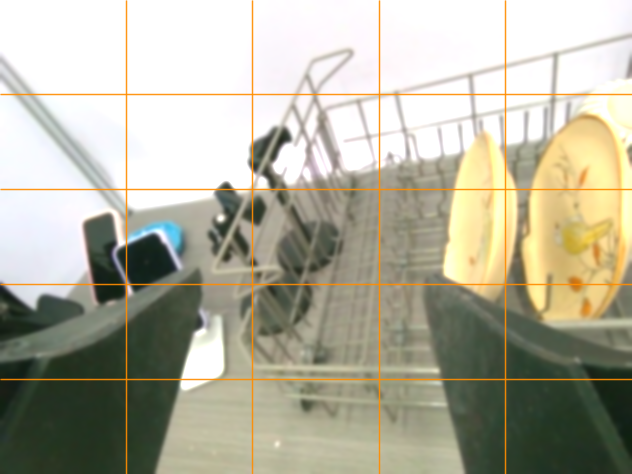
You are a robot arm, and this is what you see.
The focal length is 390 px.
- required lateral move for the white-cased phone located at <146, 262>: left
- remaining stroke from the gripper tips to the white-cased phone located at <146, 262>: 0.214 m
